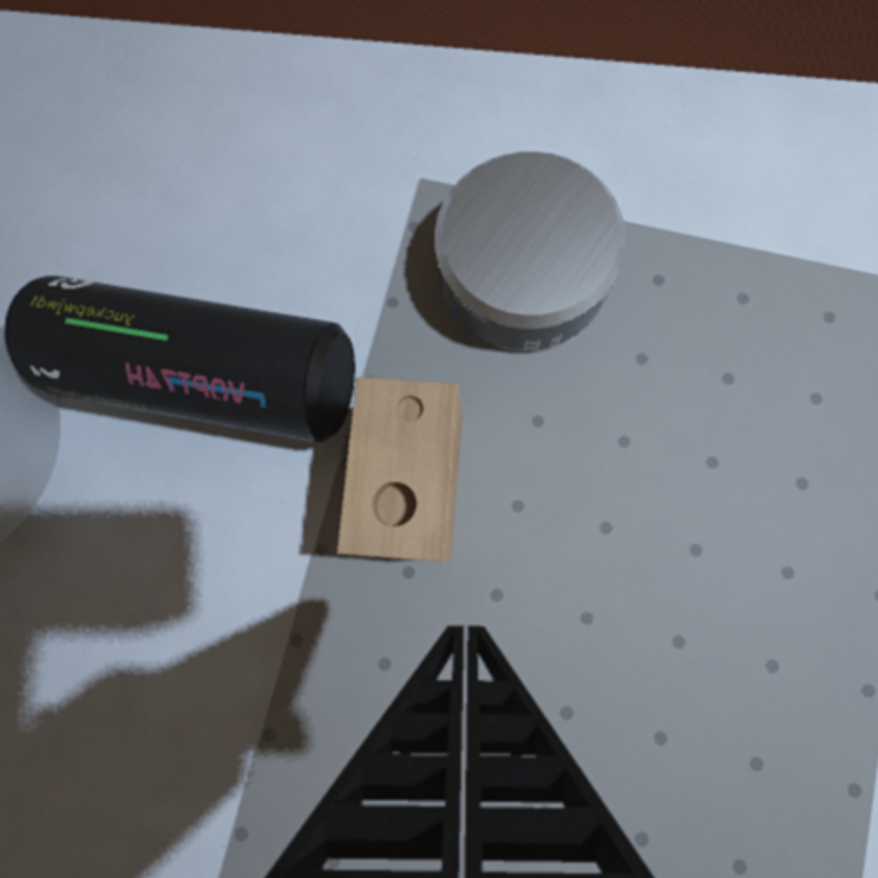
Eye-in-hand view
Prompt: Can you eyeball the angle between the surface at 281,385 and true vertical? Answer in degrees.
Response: 67

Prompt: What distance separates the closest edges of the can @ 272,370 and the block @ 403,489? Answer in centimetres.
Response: 1.4

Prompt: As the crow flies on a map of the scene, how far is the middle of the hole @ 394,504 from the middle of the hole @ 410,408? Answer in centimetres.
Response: 3.7

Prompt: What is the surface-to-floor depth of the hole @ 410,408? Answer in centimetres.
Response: 0.3

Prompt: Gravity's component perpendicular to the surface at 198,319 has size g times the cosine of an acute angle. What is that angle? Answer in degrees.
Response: 24

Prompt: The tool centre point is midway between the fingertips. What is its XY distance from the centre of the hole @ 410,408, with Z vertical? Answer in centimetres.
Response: 7.7

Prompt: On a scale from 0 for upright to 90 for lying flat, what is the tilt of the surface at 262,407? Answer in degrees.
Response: 43

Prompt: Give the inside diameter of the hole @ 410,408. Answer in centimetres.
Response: 1.1

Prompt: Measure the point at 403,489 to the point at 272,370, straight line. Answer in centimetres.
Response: 6.9

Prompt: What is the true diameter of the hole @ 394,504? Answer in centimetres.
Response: 1.7

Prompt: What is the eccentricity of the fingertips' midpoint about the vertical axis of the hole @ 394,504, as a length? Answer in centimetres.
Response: 4.6

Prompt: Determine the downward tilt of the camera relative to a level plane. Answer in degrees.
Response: 78

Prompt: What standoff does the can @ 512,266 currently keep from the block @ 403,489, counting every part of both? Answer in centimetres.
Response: 3.6

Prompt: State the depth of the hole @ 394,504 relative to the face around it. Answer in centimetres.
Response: 1.0

